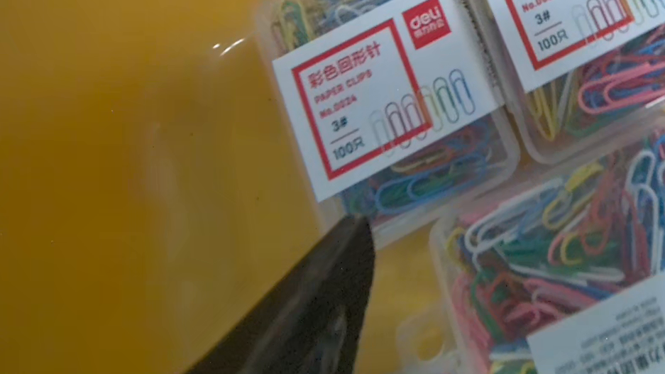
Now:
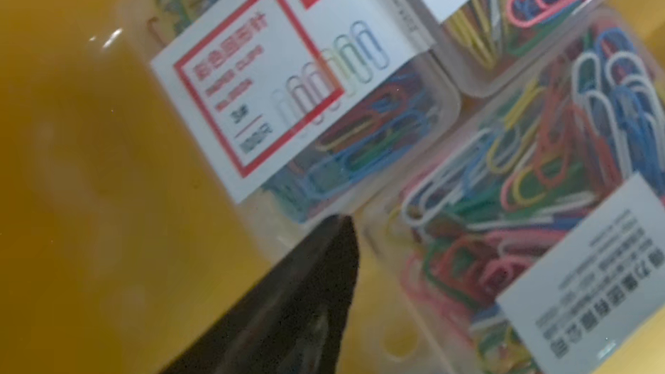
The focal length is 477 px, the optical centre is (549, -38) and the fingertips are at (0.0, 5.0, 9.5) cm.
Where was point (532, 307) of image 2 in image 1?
[554, 355]
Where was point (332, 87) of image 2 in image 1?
[423, 120]
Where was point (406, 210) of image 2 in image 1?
[469, 236]
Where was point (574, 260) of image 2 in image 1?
[599, 327]
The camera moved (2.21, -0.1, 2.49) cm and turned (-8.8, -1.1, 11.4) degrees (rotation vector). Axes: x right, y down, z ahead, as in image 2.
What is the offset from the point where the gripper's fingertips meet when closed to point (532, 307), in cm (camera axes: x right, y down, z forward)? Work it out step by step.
Same point in image 1: (554, 355)
Lens distortion: small
Corrected for the turn = (554, 355) rotated by (8.8, 1.1, -11.4) degrees = (625, 238)
Disparity in x = 625 - 532 = 93 px
Pixels from centre = 625 - 549 = 76 px
Depth = (focal length * move right - pixels from centre * move ahead) / disparity = (477 * 2.21 - 76 * 2.49) / 93 = (1054.17 - 189.24) / 93 = 864.93 / 93 = 9.3 cm
Right of the camera ≈ -0.3 cm
Down from the camera ≈ 6.3 cm
Offset = (right, down, depth) - fingertips = (-0.3, 6.3, 9.3) - (0.0, 5.0, 9.5) = (-0.3, 1.3, -0.2) cm
Would the fingertips close on that exact spot? yes
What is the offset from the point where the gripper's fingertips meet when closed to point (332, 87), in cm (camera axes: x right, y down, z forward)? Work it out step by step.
Same point in image 1: (423, 120)
Lens distortion: small
Corrected for the turn = (423, 120) rotated by (8.8, 1.1, -11.4) degrees = (463, 62)
Disparity in x = 463 - 332 = 131 px
Pixels from centre = 463 - 549 = -86 px
Depth = (focal length * move right - pixels from centre * move ahead) / disparity = (477 * 2.21 - (-86) * 2.49) / 131 = (1054.17 - (-214.14)) / 131 = 1268.31 / 131 = 9.7 cm
Right of the camera = (x - centre x) * depth / focal length = (332 - 549) * 9.7 / 477 = -4.4 cm
Down from the camera = (y - centre y) * depth / focal length = (87 - (-38)) * 9.7 / 477 = 2.5 cm
Offset = (right, down, depth) - fingertips = (-4.4, 2.5, 9.7) - (0.0, 5.0, 9.5) = (-4.4, -2.5, 0.2) cm
Would the fingertips close on that exact spot? no
